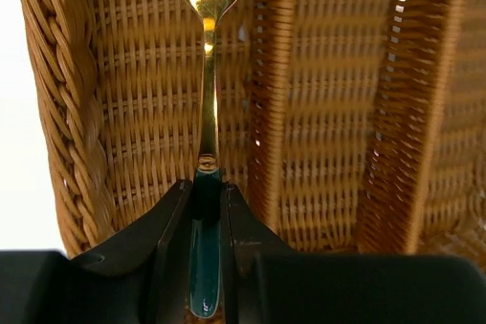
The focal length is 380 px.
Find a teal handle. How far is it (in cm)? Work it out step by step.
Position in the image: (205, 268)
Edge pixels: (204, 317), (205, 172)
Span in pixels = √((205 - 204)² + (317 - 172)²) = 145 px
Real span ≈ 5.2 cm
Distance from the camera = focal length × real span / span in pixels = 380 × 5.2 / 145 = 13.6 cm
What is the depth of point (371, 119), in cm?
24.3
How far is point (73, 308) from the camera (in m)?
0.04
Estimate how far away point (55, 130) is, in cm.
15.6
